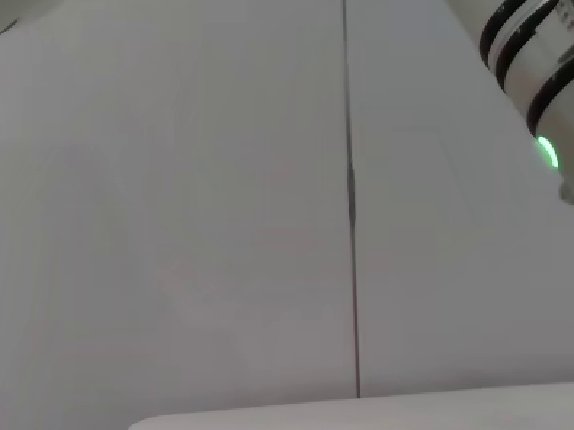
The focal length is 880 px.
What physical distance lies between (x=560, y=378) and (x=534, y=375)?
0.022 meters

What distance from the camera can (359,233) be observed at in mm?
663

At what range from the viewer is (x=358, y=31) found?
0.643m

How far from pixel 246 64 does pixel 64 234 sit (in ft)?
0.582

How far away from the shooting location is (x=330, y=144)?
2.138ft

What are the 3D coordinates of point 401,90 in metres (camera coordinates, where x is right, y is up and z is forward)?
(0.086, 0.093, 0.652)

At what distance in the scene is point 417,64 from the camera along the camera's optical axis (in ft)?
2.136

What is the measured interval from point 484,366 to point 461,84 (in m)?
0.222

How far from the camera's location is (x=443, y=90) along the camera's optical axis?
0.656 m

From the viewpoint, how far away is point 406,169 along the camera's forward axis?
66.1 centimetres

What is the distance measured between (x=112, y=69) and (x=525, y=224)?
331mm

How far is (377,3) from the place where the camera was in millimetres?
641

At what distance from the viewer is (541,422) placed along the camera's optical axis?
2.005 feet

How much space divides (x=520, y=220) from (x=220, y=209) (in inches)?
9.18

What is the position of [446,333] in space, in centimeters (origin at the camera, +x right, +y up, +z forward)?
(12.5, -9.3, 68.1)

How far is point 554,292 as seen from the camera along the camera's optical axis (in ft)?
2.253

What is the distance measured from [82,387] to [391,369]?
0.230 m

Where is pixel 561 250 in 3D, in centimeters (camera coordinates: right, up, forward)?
(21.7, -2.8, 68.3)
